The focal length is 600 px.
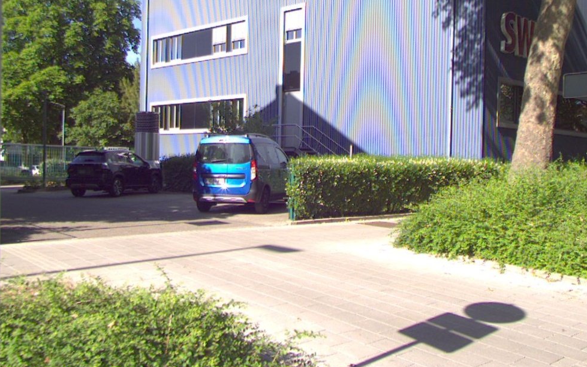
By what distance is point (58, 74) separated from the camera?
44918 mm

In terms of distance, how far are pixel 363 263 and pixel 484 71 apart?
55.9 feet

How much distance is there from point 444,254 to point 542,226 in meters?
1.39

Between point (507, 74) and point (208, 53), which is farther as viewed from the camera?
point (208, 53)

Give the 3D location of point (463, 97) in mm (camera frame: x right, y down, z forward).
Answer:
(6553, -3206, 23427)

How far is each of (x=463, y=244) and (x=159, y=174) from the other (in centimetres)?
1567

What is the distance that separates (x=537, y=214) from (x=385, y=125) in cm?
1705

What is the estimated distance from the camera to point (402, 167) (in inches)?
564

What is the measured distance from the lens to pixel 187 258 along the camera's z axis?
751cm

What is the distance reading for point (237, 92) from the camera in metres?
31.7

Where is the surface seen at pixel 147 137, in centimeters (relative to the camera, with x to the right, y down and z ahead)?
(-687, -207, 2759)

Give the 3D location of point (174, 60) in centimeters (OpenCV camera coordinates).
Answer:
(-714, -708, 3506)

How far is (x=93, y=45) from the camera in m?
47.7

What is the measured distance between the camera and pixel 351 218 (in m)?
13.0

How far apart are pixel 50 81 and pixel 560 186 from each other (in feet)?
140

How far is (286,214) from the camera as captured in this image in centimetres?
1344

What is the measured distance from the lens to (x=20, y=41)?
48.6 meters

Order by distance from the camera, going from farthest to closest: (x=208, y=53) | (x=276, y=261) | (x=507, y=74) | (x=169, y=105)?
(x=169, y=105) → (x=208, y=53) → (x=507, y=74) → (x=276, y=261)

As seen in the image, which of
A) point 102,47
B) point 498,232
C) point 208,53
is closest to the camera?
point 498,232

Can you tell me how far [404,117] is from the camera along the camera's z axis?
82.5 ft

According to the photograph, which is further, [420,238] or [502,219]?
[420,238]

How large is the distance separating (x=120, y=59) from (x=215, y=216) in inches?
1553
